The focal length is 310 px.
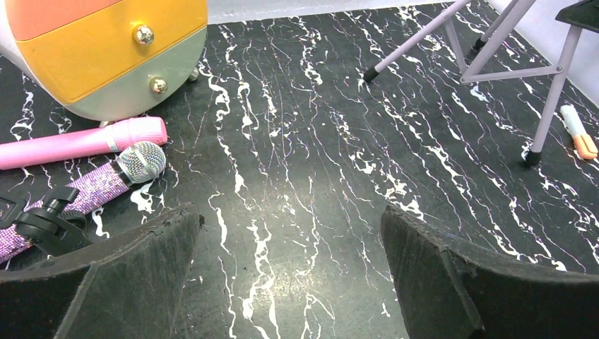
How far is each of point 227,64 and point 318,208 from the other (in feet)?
1.013

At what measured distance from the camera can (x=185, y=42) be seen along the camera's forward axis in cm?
42.0

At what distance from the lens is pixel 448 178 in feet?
1.530

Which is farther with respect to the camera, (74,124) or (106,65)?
(74,124)

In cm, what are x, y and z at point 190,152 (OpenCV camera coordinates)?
(-14.8, -2.9, 43.6)

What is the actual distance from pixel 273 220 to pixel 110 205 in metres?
0.207

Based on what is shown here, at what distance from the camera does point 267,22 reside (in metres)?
0.614

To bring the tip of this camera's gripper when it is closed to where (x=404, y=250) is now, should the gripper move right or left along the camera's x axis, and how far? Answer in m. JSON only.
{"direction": "right", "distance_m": 0.045}

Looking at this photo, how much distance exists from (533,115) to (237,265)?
0.595 meters

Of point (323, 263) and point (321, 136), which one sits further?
point (321, 136)

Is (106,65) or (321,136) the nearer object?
(106,65)

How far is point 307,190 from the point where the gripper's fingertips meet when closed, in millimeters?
278

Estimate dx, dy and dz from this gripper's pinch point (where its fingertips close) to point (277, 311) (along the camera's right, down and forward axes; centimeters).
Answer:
(-1.6, 13.9, 19.4)

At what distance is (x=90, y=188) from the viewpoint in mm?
350

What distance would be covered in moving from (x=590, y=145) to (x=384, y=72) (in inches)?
14.61

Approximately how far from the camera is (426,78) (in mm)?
582

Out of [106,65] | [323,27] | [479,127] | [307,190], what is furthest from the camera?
[323,27]

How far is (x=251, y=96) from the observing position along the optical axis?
505 millimetres

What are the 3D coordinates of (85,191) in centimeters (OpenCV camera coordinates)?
(-24.0, 2.1, 34.7)

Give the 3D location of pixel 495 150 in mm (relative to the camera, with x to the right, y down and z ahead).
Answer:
(338, -36, 507)

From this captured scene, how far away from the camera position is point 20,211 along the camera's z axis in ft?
0.546

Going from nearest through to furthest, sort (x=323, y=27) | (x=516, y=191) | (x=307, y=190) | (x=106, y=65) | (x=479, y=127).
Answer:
(x=106, y=65) → (x=307, y=190) → (x=516, y=191) → (x=479, y=127) → (x=323, y=27)

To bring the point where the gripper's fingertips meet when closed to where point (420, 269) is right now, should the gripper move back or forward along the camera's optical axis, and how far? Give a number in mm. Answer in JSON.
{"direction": "back", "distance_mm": 46}

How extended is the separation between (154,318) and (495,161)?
21.63 inches

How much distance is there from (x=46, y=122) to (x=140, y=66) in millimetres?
181

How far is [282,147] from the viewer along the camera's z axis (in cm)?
46.0

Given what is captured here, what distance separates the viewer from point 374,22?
2.168 ft
